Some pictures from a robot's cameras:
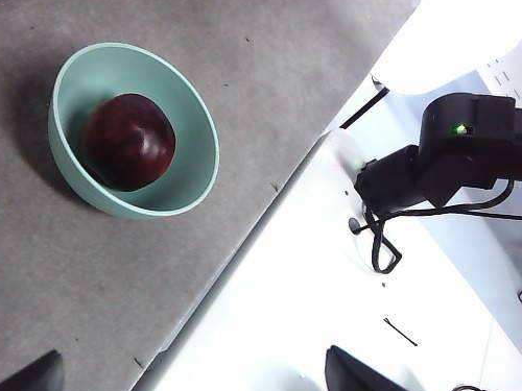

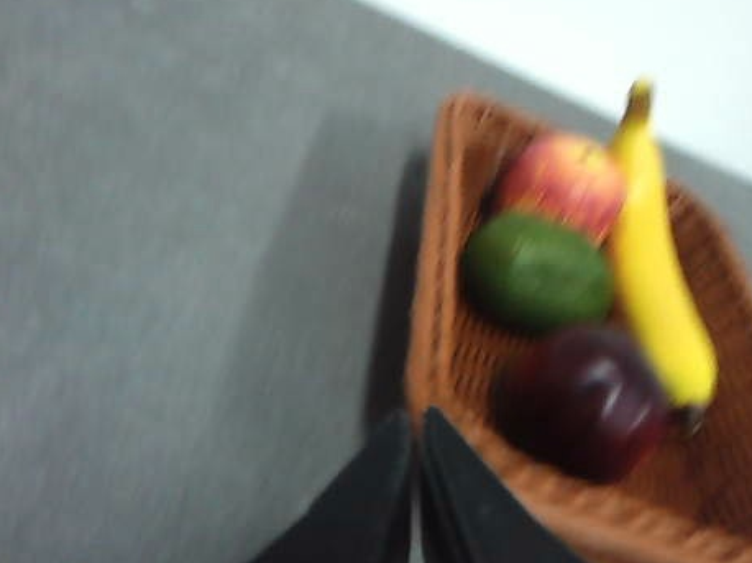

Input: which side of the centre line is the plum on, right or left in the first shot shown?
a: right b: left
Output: b
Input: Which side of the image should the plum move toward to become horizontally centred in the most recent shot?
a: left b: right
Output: a
